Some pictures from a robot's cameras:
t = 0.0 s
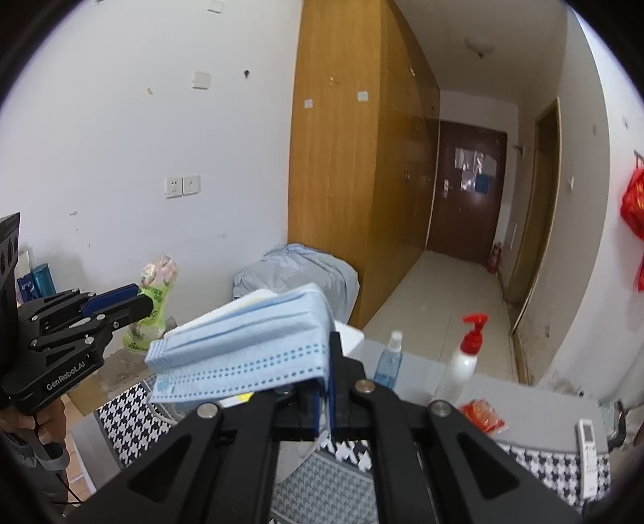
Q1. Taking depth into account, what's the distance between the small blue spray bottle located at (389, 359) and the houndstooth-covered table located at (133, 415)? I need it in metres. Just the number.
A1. 0.436

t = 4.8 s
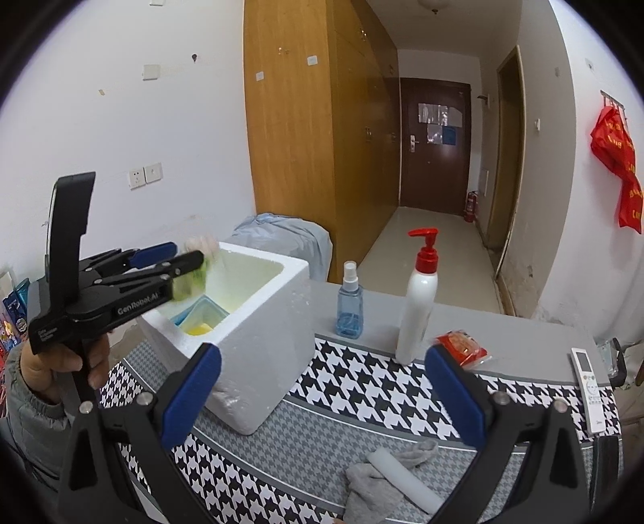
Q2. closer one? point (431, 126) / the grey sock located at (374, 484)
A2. grey sock located at (374, 484)

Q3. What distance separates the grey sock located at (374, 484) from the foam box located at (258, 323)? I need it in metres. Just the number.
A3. 0.210

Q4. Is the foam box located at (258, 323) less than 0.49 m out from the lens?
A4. Yes

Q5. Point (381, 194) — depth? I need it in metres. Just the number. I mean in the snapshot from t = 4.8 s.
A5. 2.416

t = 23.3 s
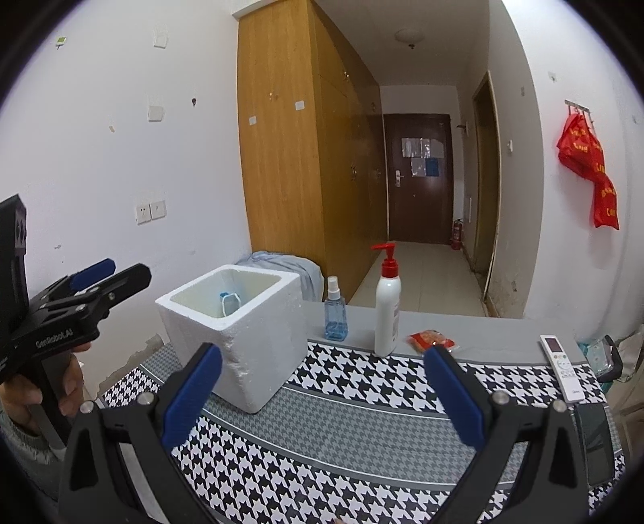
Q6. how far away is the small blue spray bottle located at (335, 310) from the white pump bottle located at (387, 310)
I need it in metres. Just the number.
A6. 0.112

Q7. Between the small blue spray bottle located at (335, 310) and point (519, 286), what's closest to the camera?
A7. small blue spray bottle located at (335, 310)

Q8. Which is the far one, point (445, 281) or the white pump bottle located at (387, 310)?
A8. point (445, 281)

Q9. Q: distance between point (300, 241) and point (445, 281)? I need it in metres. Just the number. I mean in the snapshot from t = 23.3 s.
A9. 1.644

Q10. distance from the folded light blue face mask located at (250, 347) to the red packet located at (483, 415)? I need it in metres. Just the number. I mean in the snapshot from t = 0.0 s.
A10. 0.406

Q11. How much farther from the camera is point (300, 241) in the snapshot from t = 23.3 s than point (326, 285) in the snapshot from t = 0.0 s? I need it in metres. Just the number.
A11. 0.318

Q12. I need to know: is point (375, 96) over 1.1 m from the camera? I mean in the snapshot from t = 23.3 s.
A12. Yes

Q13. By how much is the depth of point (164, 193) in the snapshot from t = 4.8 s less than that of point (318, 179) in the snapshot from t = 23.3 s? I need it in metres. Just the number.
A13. 0.421

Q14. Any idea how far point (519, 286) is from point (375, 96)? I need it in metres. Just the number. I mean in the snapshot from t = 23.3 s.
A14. 2.985

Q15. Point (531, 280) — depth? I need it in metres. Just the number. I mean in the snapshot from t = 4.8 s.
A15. 1.088

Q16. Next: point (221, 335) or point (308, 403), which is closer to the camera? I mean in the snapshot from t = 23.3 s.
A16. point (221, 335)

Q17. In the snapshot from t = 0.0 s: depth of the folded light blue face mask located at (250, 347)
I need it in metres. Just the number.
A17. 0.090

